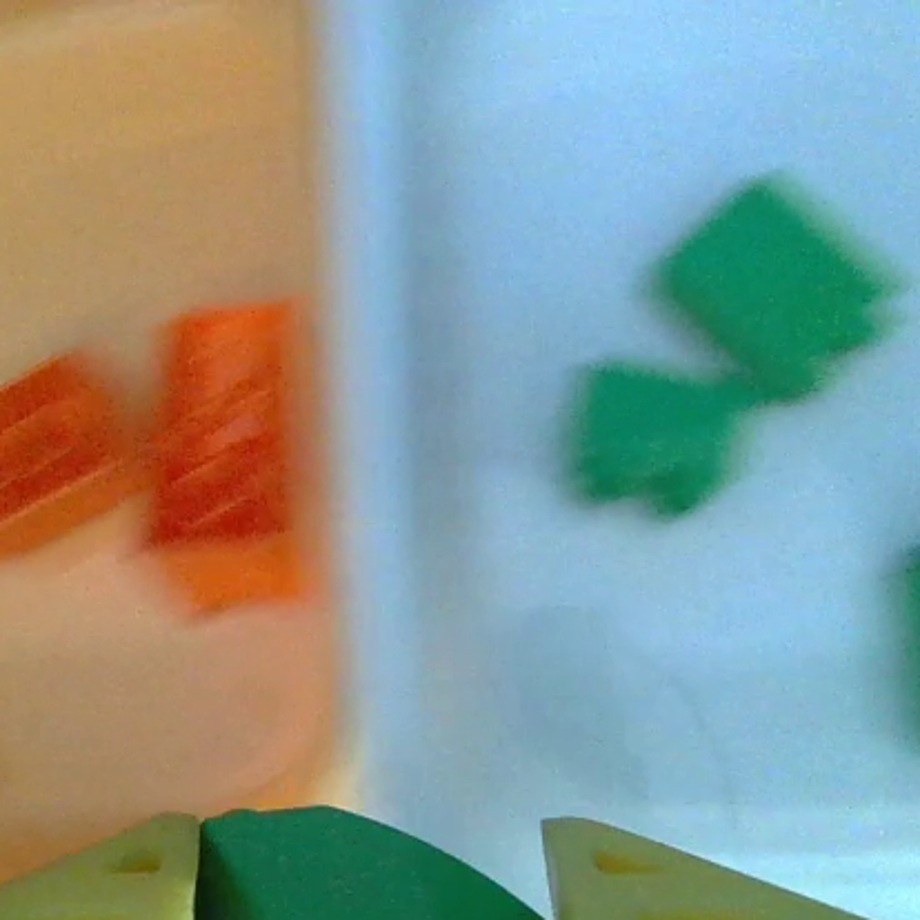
(1) Does the green brick near (772, 278) measure over 60 mm across? Format: JSON
Solution: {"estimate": false}
(2) hey, quick one: which side does the green brick near (772, 278) need to scoot toward to be centred horizontally in the picture? Format: JSON
Solution: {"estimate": "left"}
